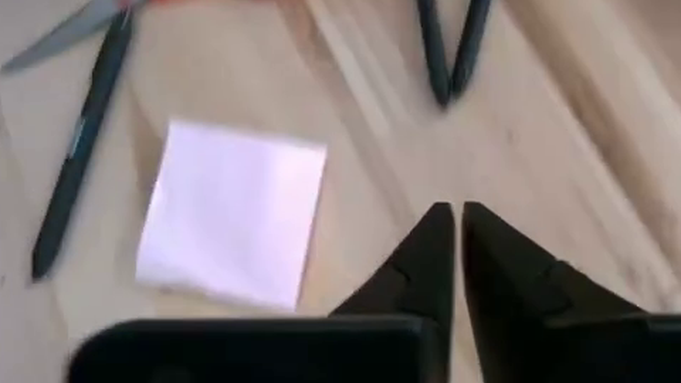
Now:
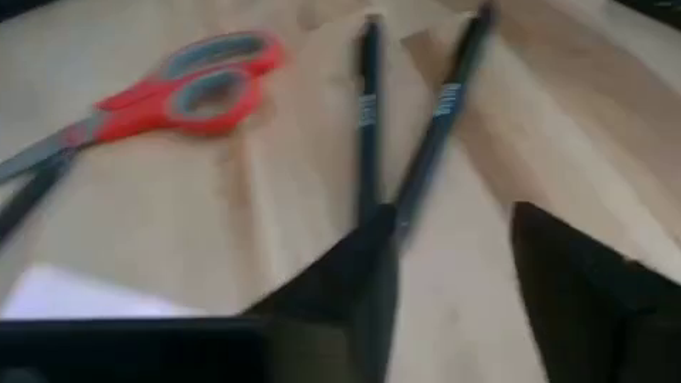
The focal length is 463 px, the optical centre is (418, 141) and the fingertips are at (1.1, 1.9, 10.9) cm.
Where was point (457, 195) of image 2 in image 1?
[503, 43]
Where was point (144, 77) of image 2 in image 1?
out of view
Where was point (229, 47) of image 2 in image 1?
out of view
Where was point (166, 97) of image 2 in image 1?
out of view
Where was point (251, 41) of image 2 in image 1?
out of view
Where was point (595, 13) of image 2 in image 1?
out of view
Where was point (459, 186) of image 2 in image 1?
[504, 35]
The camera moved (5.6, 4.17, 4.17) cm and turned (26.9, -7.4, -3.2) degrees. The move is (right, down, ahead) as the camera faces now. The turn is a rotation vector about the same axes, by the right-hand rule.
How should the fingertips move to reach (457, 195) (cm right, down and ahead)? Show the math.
In image 1: (503, 43)
Lens distortion: small
Corrected for the turn = (503, 43) rotated by (-26.9, 7.4, 3.2) degrees = (569, 272)
Parallax in x = 569 − 457 = 112 px
Pixels from centre = 569 − 418 = 151 px
Depth = (focal length × move right − pixels from centre × move ahead) / parallax = (463 × 5.6 − 151 × 4.17) / 112 = (2592.8 − 629.67) / 112 = 1963.13 / 112 = 17.5 cm
Right of the camera = (x − centre x) × depth / focal length = (457 − 418) × 17.5 / 463 = 1.5 cm
Down from the camera = (y − centre y) × depth / focal length = (195 − 141) × 17.5 / 463 = 2.0 cm
Offset = (right, down, depth) − fingertips = (1.5, 2.0, 17.5) − (1.1, 1.9, 10.9) = (0.4, 0.1, 6.6) cm
Between the fingers? no
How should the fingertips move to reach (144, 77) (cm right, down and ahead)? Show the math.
In image 1: out of view, so can't triangulate
Depth ≈ 27.0 cm
Right of the camera ≈ -16.2 cm
Down from the camera ≈ -3.8 cm
Offset = (right, down, depth) − fingertips = (-16.2, -3.8, 27.0) − (1.1, 1.9, 10.9) = (-17.3, -5.7, 16.1) cm
Between the fingers? no
